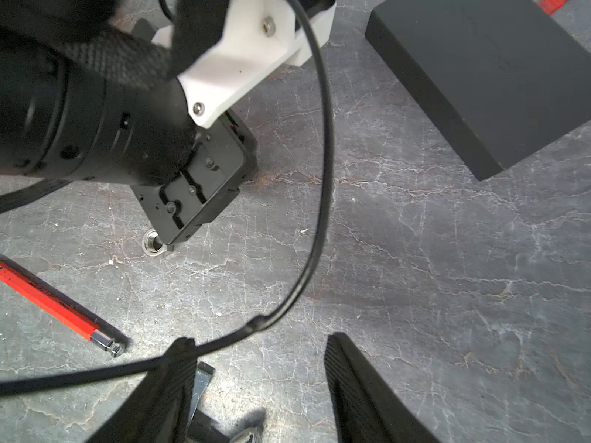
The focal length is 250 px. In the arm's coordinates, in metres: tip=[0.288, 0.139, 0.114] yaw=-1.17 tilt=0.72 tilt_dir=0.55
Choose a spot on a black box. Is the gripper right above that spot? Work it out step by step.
Black box: pixel (506, 83)
Going straight down, the gripper lands at: (279, 319)
Error right in the picture ≈ 0.173 m
Error up in the picture ≈ 0.161 m
Picture right, in the arm's axes = (cos(yaw), sin(yaw)) = (cos(-1.17), sin(-1.17)) = (0.390, -0.921)
Picture up, in the arm's axes = (-sin(yaw), cos(yaw)) = (0.921, 0.390)
Move = error right × picture right + error up × picture up = 0.173 × (0.390, -0.921) + 0.161 × (0.921, 0.390) = (0.216, -0.097) m
Goal = tip + move = (0.288, 0.139) + (0.216, -0.097) = (0.504, 0.042) m
Distance to move = √(0.216² + (-0.097)²) = 0.237 m
Lined up (within 0.02 m)? 0.237 ≥ 0.02, so no
